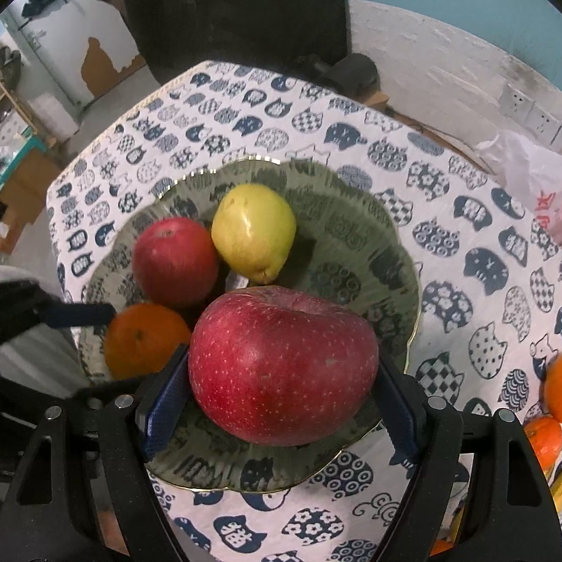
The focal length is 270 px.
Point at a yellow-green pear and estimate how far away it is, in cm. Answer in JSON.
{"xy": [253, 225], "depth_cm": 17.5}
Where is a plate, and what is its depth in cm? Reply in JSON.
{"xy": [347, 256], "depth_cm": 20.7}
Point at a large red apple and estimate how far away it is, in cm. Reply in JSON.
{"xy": [282, 365], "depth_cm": 7.2}
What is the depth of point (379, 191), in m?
0.222
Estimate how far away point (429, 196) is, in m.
0.202
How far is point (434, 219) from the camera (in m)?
0.196
